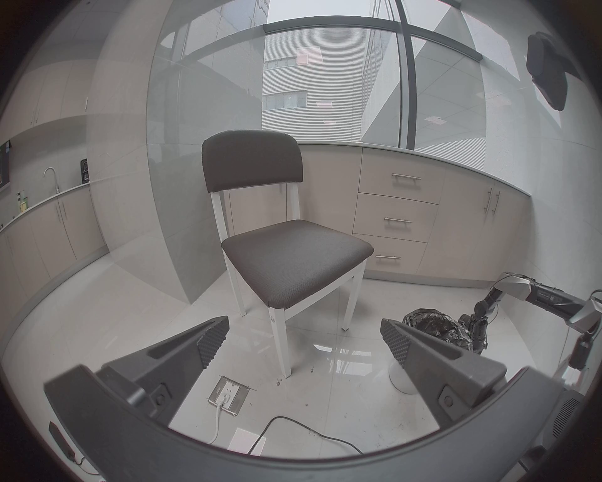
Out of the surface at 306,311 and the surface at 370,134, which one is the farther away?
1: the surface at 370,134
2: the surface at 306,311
1: the surface at 370,134
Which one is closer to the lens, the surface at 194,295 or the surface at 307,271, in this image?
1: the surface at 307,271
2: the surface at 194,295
1: the surface at 307,271
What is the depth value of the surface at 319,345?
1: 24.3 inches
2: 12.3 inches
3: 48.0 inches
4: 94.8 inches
1: 24.3 inches
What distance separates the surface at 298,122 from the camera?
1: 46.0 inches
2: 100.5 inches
1: 46.0 inches
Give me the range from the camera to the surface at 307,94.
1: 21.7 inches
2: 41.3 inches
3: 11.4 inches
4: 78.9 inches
2: 41.3 inches
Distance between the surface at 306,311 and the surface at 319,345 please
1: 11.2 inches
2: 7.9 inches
2: 7.9 inches
